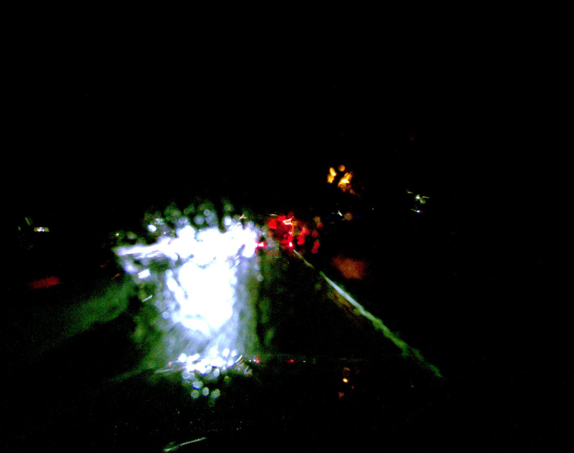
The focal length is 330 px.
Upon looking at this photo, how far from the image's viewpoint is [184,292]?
325 inches

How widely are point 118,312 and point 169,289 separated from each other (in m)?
4.25

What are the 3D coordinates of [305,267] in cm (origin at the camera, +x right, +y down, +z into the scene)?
(73, 169, 1366)

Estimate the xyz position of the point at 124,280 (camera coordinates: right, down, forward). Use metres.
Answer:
(-2.52, 0.83, 4.94)

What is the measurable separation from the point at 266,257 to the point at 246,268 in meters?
1.03

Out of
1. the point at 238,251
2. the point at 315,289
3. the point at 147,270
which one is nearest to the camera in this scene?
the point at 147,270

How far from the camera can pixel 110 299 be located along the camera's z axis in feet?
14.7

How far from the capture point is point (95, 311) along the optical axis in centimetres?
406

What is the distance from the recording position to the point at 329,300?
7270mm

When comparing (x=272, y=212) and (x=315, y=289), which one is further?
(x=272, y=212)

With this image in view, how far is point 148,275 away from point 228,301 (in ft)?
6.78

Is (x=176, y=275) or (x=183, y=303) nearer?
(x=183, y=303)

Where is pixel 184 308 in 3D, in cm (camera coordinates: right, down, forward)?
(-208, 164, 651)

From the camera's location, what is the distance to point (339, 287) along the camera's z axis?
8310 mm

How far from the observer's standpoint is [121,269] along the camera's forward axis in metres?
4.91

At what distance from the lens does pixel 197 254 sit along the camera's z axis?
17.5 meters

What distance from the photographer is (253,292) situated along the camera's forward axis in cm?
807

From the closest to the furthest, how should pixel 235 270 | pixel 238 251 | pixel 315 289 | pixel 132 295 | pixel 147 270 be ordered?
pixel 132 295
pixel 147 270
pixel 315 289
pixel 235 270
pixel 238 251

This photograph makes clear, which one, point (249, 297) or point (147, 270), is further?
point (249, 297)

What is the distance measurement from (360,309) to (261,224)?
798 cm

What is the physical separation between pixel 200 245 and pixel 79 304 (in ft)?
46.1

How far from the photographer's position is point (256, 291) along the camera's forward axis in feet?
27.2

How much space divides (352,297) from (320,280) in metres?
3.06
